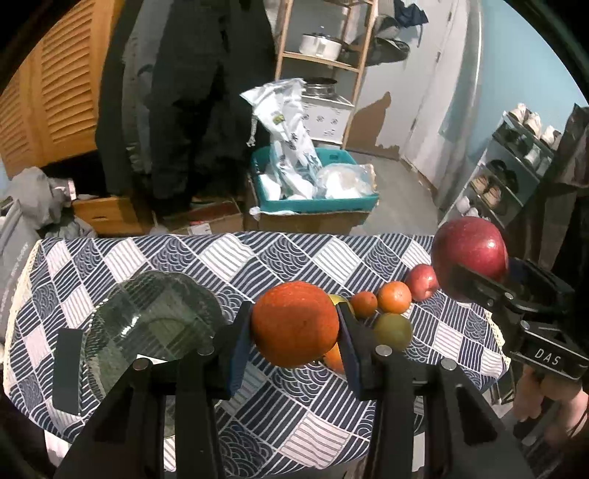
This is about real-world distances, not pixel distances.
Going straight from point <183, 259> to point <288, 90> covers 501 millimeters.
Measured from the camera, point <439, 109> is 1232 millimeters away.
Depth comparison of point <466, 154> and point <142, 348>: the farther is point <466, 154>.
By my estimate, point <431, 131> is 1381 millimeters from the camera.
